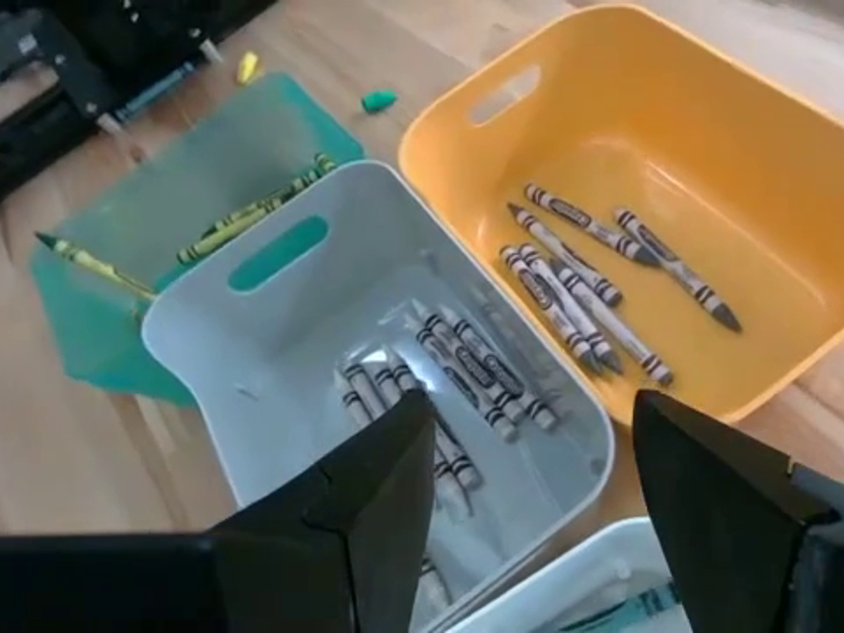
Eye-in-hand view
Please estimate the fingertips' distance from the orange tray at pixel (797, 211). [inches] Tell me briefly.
Estimated at 8.3 in.
